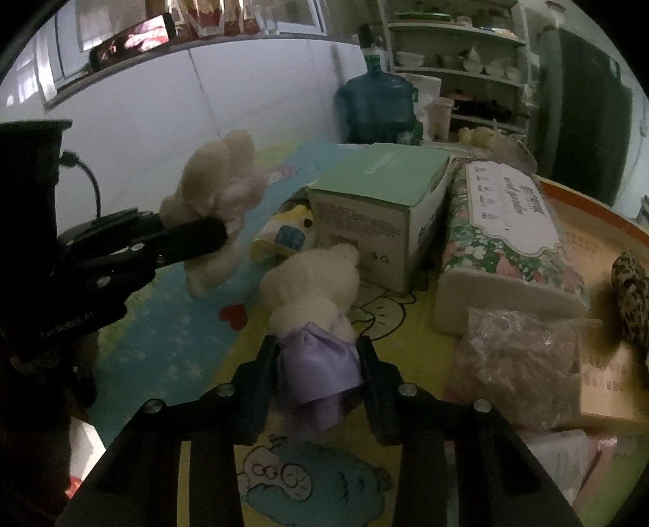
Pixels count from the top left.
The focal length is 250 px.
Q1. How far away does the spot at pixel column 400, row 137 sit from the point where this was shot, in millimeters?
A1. 748 mm

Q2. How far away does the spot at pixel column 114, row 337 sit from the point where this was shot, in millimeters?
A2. 181 mm

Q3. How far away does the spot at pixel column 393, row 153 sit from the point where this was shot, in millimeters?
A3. 154 mm

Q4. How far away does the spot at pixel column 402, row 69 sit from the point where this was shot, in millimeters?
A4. 1192 mm

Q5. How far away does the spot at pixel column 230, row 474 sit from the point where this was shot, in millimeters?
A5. 44 mm

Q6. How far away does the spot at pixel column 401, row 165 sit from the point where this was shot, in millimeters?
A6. 139 mm

